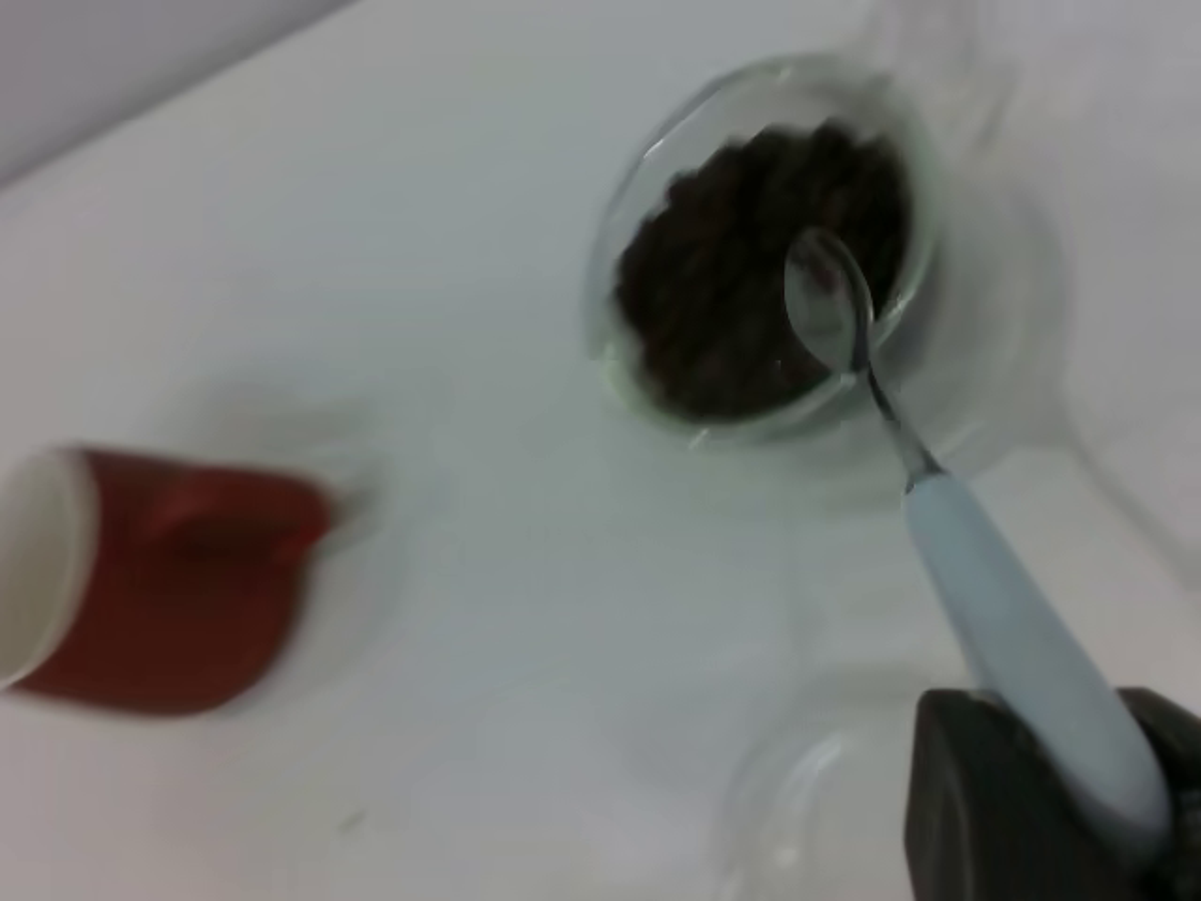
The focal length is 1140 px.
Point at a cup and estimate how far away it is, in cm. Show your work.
Pixel: (152, 571)
Opposite edges: (138, 710), (172, 460)
Span in pixels = sqrt((172 - 138)^2 + (710 - 460)^2) = 252 px
Physical span ≈ 8.4 cm
Distance from the camera = focal length * physical span / span in pixels = 1140 * 8.4 / 252 = 38.0 cm
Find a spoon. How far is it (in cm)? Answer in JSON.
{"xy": [1074, 740], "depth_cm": 11.5}
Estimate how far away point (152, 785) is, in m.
0.441
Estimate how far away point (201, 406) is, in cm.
48.3
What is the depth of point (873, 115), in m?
0.271
